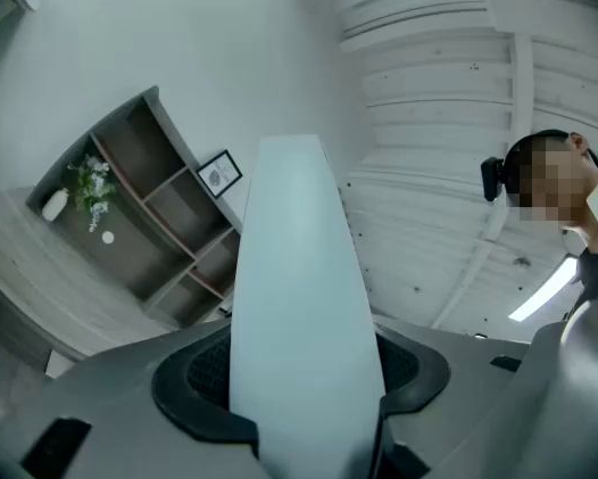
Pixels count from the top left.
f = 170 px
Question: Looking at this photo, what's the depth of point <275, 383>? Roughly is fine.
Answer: 7 cm

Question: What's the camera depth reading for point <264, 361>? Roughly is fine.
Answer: 8 cm

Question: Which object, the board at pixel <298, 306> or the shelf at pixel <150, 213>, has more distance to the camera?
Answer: the shelf

